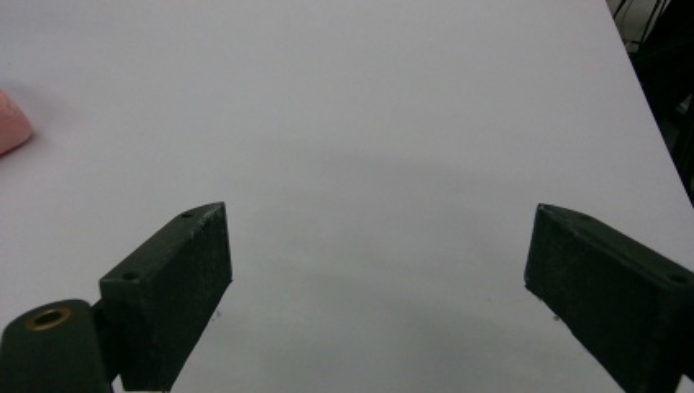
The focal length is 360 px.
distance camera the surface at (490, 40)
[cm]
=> roughly 24.2 cm
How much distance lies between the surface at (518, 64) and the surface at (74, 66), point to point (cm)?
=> roughly 26.8 cm
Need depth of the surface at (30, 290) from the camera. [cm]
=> roughly 12.5 cm
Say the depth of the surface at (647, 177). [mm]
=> roughly 172 mm
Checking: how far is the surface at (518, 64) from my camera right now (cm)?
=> roughly 22.6 cm
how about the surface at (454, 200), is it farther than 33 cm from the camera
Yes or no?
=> no
